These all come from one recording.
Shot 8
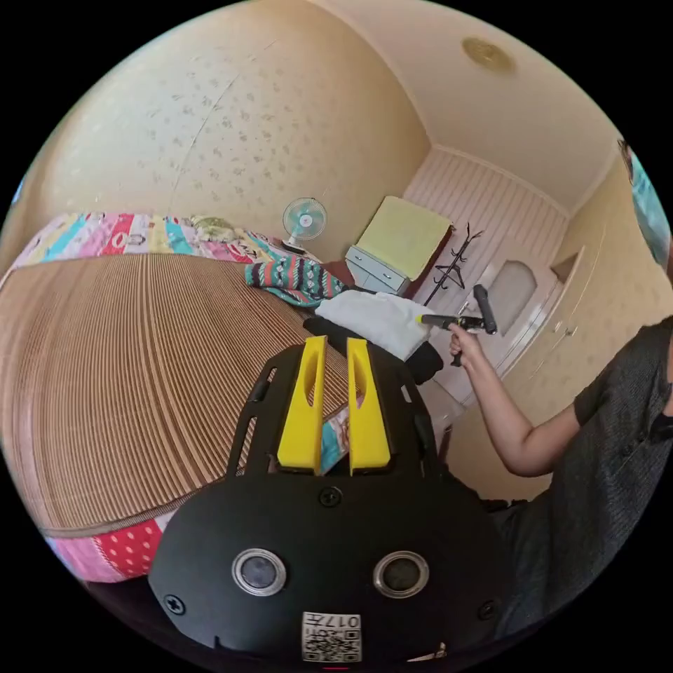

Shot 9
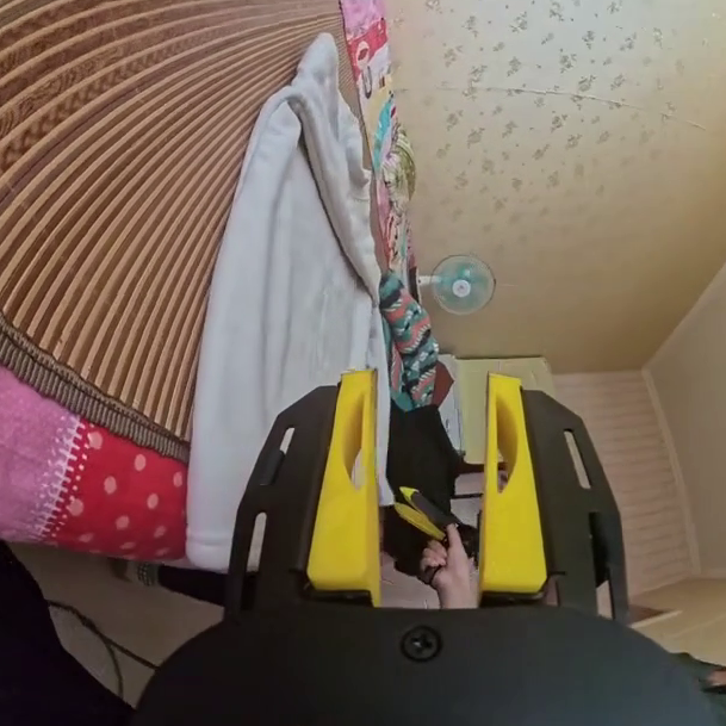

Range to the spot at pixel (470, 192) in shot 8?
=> 2.09 m.
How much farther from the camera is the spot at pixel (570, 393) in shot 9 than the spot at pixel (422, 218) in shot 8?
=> 1.03 m.
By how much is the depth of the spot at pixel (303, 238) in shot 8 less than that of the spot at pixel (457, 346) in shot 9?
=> 1.35 m.
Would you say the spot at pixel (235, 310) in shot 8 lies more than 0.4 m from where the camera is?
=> Yes.
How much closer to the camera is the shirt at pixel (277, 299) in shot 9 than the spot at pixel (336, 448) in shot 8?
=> 0.06 m.
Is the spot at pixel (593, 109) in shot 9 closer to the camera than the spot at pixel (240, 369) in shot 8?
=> No.
